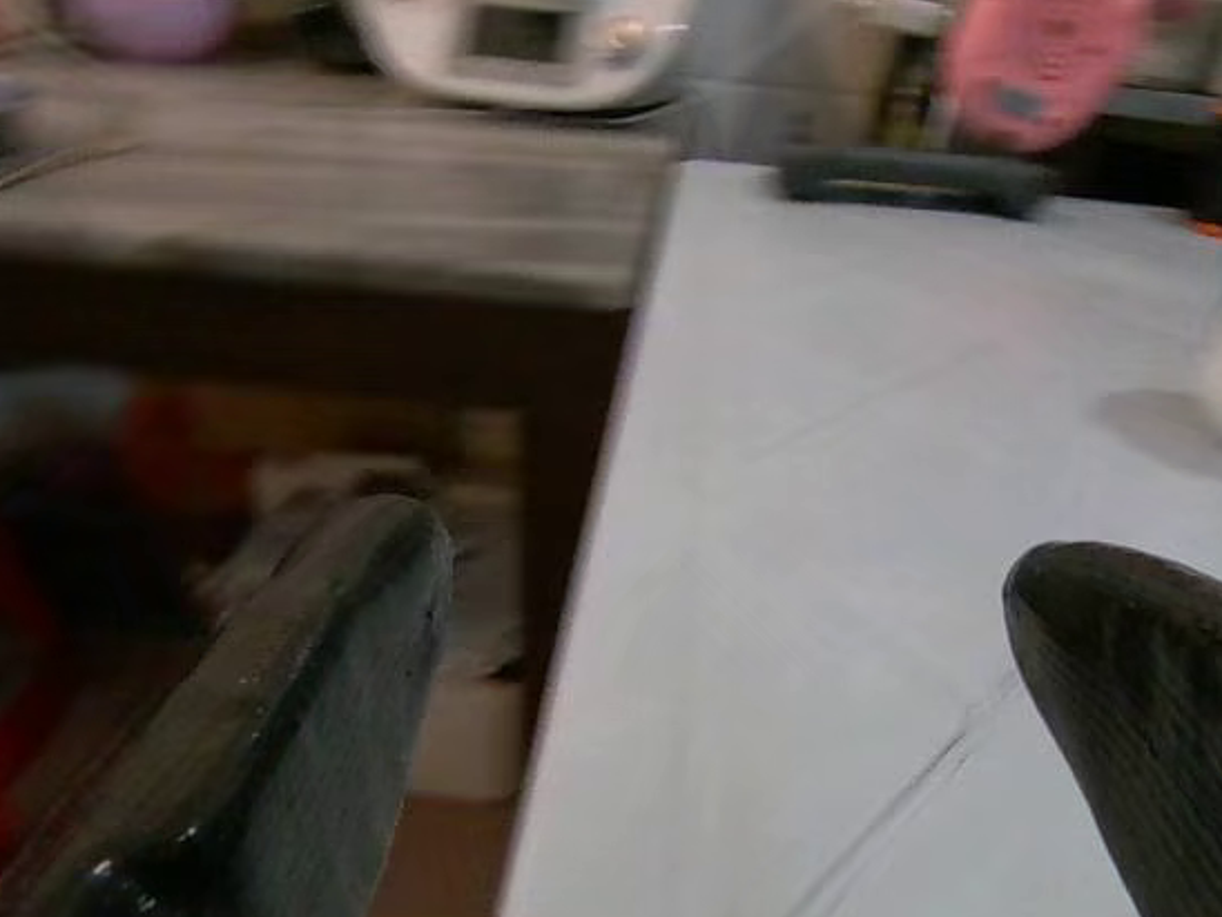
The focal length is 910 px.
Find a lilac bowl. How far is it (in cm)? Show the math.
Position in the image: (137, 18)
Edges: (63, 20), (235, 20)
Apparent size = 235 - 63 = 172 px
Actual size ~ 15.2 cm
Depth = focal length * actual size / apparent size = 910 * 15.2 / 172 = 80.4 cm
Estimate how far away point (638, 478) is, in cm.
28.9
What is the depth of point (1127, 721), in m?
0.082
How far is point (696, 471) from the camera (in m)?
0.295
